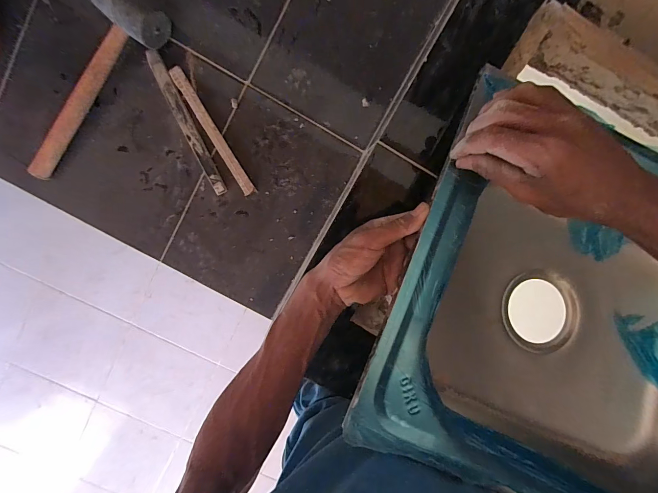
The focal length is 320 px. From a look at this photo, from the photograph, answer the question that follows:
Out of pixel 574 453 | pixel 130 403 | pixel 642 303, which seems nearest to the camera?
pixel 574 453

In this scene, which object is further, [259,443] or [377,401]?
[259,443]

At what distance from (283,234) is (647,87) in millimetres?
487

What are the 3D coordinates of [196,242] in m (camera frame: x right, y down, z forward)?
(-0.204, -0.006, 0.483)

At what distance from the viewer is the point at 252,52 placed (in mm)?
444

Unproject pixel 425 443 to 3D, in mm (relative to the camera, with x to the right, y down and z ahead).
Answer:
(87, 178, 284)

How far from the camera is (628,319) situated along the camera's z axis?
456 millimetres

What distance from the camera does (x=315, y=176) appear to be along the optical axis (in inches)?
18.42

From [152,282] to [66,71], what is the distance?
1175mm

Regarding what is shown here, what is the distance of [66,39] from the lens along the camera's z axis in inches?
17.89

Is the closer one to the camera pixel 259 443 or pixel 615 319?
pixel 259 443

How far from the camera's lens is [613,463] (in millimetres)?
395

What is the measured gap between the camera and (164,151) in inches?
18.09

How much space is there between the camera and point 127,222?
1.595ft

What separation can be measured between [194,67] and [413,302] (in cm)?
43.5

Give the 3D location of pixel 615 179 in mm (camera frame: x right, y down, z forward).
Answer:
(223, -52, 246)

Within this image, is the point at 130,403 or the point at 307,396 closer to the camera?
the point at 307,396

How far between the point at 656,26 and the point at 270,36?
45.7cm

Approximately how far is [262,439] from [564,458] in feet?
1.255

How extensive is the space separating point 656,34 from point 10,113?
2.735 ft

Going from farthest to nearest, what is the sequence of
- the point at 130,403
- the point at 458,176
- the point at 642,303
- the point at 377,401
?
the point at 130,403, the point at 642,303, the point at 458,176, the point at 377,401

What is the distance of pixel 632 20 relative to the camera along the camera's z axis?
0.345 m

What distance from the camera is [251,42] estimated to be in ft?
1.450
